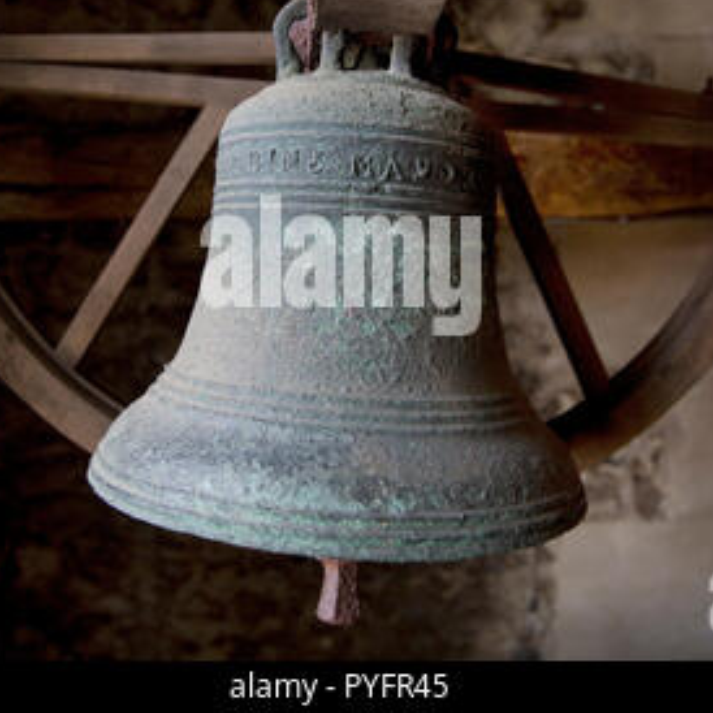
The wooden bell wheel sits 175cm from the camera.
A straight line from the bronze bell at <339, 363> to the wooden bell wheel at <149, 84> would be 73cm long.
In this image, the depth of the bronze bell is roughly 121cm.
From where the picture was taken, pixel <318, 256> is about 122cm away.
Pixel <378, 269> appears at a camera distance of 122cm.
The image puts pixel <357, 336> at a depth of 122cm.
